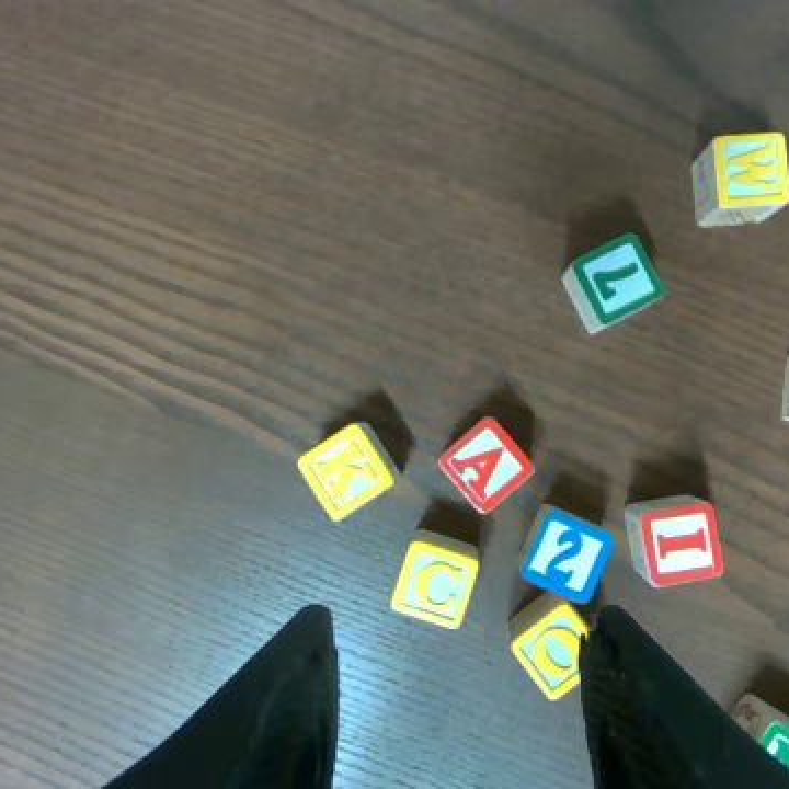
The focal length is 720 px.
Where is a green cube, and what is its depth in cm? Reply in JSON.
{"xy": [612, 283], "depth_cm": 29.2}
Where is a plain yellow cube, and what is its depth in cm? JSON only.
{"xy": [549, 627], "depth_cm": 28.8}
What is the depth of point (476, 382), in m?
0.32
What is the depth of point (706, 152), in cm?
30.2
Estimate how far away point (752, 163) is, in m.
0.29
